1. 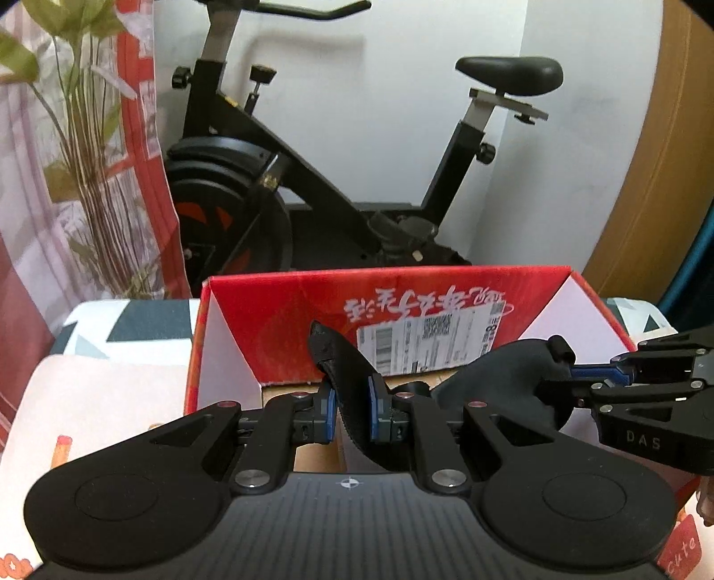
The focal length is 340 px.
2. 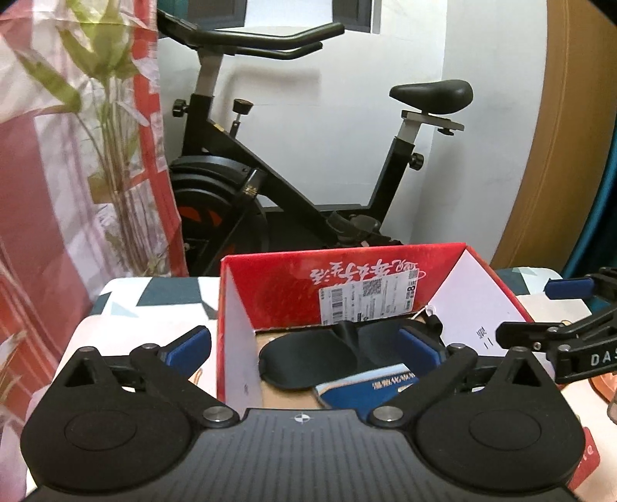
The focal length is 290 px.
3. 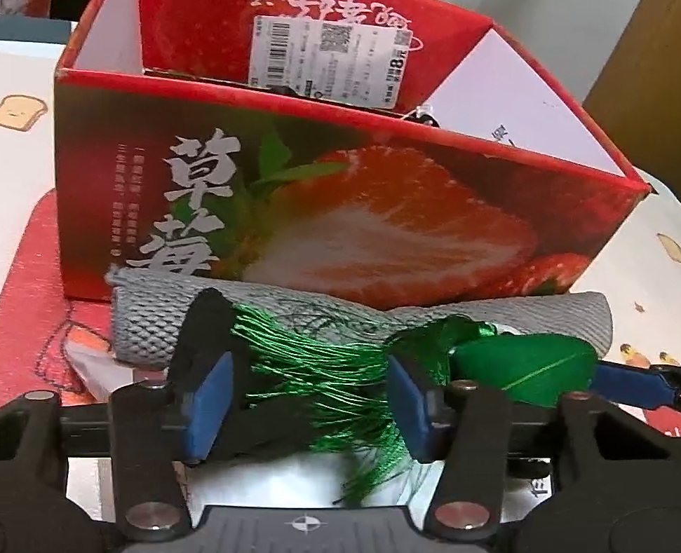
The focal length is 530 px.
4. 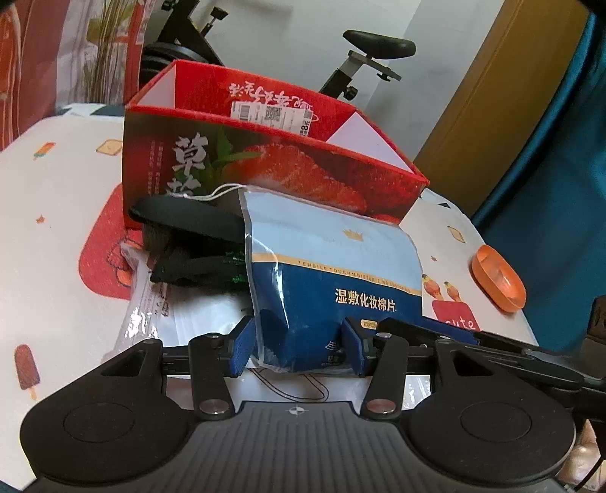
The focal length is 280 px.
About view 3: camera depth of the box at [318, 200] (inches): 8.5
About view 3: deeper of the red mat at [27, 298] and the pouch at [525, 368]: red mat
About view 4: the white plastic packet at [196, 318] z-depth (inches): 7.2
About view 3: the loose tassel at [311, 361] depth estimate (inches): 7.1
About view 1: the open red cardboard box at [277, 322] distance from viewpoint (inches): 8.8
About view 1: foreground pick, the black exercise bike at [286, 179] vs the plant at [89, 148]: plant
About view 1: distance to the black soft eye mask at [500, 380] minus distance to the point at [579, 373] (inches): 1.2
